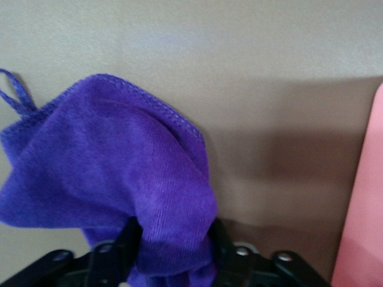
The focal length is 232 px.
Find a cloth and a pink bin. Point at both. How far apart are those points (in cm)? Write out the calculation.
Cloth: at (119, 162), depth ≈ 12.1 cm
Pink bin: at (365, 208), depth ≈ 12.9 cm
Gap across the image ≈ 13.8 cm
Depth gap = 12.9 - 12.1 = 0.8 cm
Straight-line distance = √(gap across the image² + depth gap²) = √(13.8² + 0.8²) = 13.8 cm
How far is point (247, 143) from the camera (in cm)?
13.8
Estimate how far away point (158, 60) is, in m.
0.130
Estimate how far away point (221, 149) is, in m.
0.140
